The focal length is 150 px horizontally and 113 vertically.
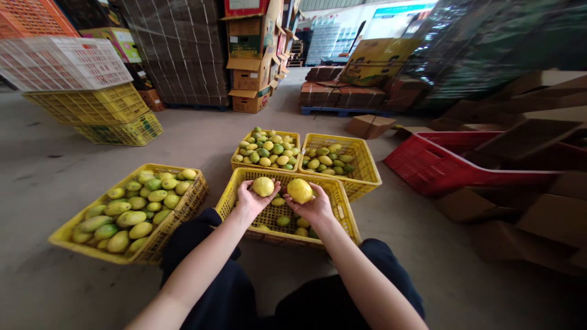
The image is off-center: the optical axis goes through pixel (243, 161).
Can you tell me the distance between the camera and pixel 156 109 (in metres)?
2.170

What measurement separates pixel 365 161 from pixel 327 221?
0.768 m

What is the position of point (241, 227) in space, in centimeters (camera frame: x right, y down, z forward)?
(-0.4, 18.1, 30.1)

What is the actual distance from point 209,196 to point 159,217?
13.56 inches

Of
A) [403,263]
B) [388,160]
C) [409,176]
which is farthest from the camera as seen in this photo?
[388,160]

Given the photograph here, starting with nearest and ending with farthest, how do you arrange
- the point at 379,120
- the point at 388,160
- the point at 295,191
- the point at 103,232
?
the point at 295,191, the point at 103,232, the point at 388,160, the point at 379,120

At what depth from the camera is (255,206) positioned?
0.331m

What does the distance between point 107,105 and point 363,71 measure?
2606mm

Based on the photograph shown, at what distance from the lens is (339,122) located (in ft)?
5.783

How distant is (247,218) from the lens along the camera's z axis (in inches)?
12.19

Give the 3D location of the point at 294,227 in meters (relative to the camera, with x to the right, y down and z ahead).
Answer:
(0.257, 0.436, 0.727)

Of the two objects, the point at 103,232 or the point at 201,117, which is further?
the point at 201,117

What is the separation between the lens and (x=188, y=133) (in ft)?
5.192

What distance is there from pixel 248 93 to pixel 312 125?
2.920 feet

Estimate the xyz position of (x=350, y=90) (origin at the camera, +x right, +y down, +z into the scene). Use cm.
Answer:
(120.5, -106.2, 163.8)

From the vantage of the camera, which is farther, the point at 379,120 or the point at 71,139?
the point at 71,139

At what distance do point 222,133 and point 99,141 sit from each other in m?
1.243

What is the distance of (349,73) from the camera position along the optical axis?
5.980 feet

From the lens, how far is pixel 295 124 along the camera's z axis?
1.611m

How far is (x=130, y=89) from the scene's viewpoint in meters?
1.220

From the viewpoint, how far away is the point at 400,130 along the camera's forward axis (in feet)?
5.127

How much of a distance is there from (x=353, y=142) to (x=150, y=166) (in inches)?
51.52
